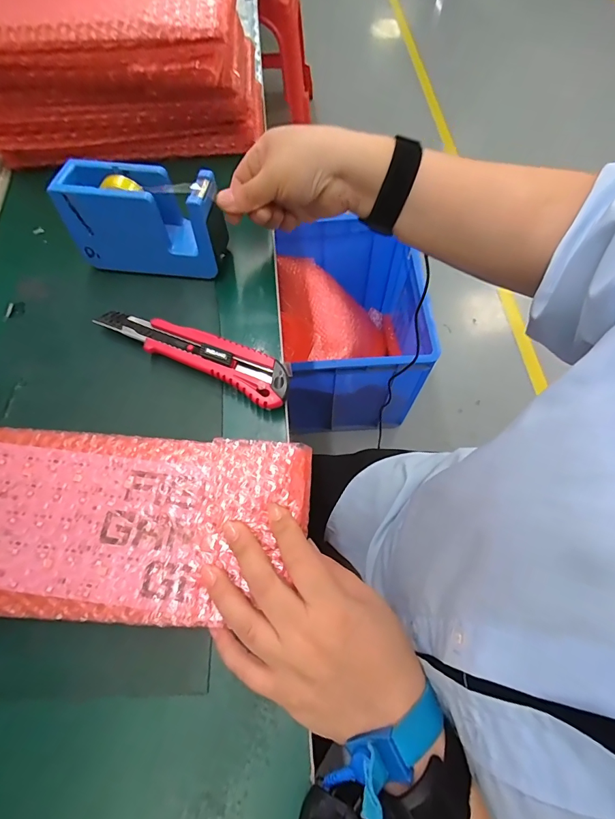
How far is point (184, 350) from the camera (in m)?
0.322
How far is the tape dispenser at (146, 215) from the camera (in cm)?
34.5
